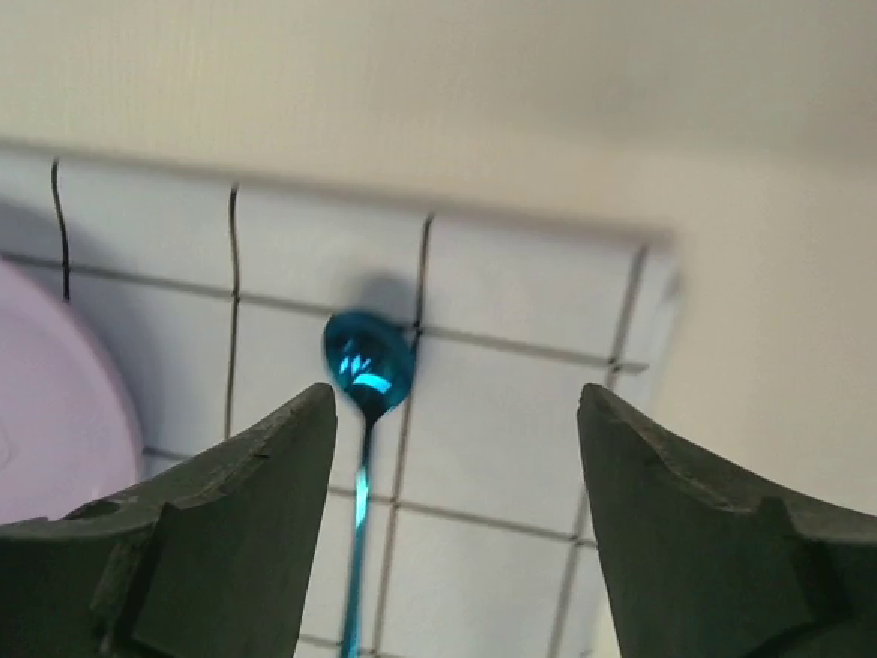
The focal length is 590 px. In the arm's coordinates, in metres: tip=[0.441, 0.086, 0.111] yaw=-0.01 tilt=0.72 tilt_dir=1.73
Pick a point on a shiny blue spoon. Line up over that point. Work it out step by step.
Shiny blue spoon: at (370, 356)
Going straight down, the gripper lands at: (491, 324)
Offset right in the image ≈ -0.045 m
Offset up in the image ≈ -0.009 m
Image right, in the arm's axes = (cos(yaw), sin(yaw)) = (cos(-0.01), sin(-0.01)) = (1.000, -0.010)
Image up, in the arm's axes = (-sin(yaw), cos(yaw)) = (0.010, 1.000)
Move = offset right × image right + offset up × image up = -0.045 × (1.000, -0.010) + (-0.009) × (0.010, 1.000) = (-0.045, -0.009) m
New position = tip + move = (0.441, 0.086) + (-0.045, -0.009) = (0.396, 0.077) m
Distance to move = √((-0.045)² + (-0.009)²) = 0.046 m
Already lined up (within 0.02 m)? 0.046 ≥ 0.02, so no
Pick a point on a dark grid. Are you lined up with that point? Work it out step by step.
Dark grid: at (613, 364)
Going straight down, the gripper lands at: (491, 324)
Offset right in the image ≈ 0.051 m
Offset up in the image ≈ -0.015 m
Image right, in the arm's axes = (cos(yaw), sin(yaw)) = (cos(-0.01), sin(-0.01)) = (1.000, -0.010)
Image up, in the arm's axes = (-sin(yaw), cos(yaw)) = (0.010, 1.000)
Move = offset right × image right + offset up × image up = 0.051 × (1.000, -0.010) + (-0.015) × (0.010, 1.000) = (0.051, -0.016) m
New position = tip + move = (0.441, 0.086) + (0.051, -0.016) = (0.492, 0.070) m
Distance to move = √(0.051² + (-0.016)²) = 0.053 m
Lined up (within 0.02 m)? 0.053 ≥ 0.02, so no
